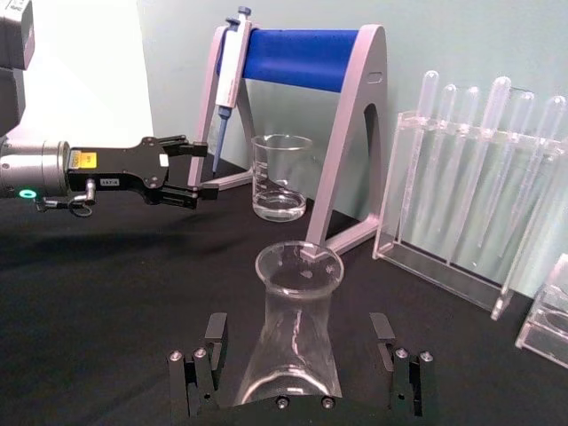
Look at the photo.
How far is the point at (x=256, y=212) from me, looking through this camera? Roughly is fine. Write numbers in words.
five hundred forty-eight millimetres

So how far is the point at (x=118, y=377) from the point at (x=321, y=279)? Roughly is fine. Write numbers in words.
two hundred five millimetres

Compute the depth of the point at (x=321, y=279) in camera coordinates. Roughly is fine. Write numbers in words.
one hundred eighty-four millimetres

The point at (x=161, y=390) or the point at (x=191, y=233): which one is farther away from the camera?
the point at (x=191, y=233)

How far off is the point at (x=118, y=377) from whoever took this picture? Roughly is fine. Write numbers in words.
two hundred eighty millimetres

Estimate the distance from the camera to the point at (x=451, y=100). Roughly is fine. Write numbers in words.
three hundred fifty-three millimetres

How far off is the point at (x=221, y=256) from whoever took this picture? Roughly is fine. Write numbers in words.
four hundred forty-four millimetres

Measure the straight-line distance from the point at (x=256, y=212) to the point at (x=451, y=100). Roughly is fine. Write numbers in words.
three hundred nine millimetres

